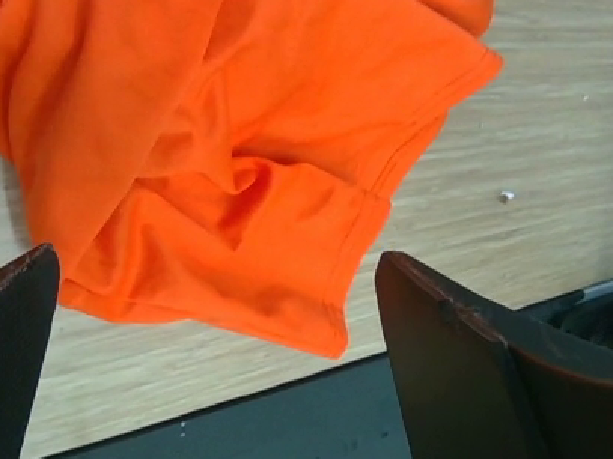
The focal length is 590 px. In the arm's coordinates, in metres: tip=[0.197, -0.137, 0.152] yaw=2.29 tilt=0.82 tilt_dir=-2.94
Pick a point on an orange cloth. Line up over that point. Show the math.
Orange cloth: pixel (211, 118)
Spot straight below the gripper: (114, 196)
Error right in the picture ≈ 0.048 m
Error up in the picture ≈ 0.027 m
Picture right, in the arm's axes = (cos(yaw), sin(yaw)) = (cos(2.29), sin(2.29)) = (-0.659, 0.752)
Picture up, in the arm's axes = (-sin(yaw), cos(yaw)) = (-0.752, -0.659)
Move = error right × picture right + error up × picture up = 0.048 × (-0.659, 0.752) + 0.027 × (-0.752, -0.659) = (-0.052, 0.018) m
Goal = tip + move = (0.197, -0.137) + (-0.052, 0.018) = (0.145, -0.119) m
Distance to move = √((-0.052)² + 0.018²) = 0.055 m
Lined up to begin with (within 0.02 m)? 0.055 ≥ 0.02, so no
